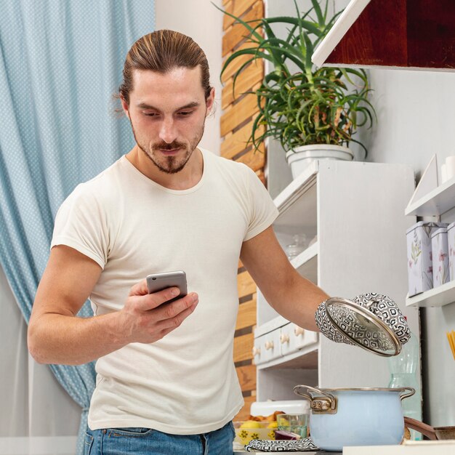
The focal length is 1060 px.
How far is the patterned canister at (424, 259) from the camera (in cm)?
239.1
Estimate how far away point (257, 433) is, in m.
2.342
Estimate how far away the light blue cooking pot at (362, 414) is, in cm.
172.5
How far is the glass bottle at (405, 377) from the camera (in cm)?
250.2
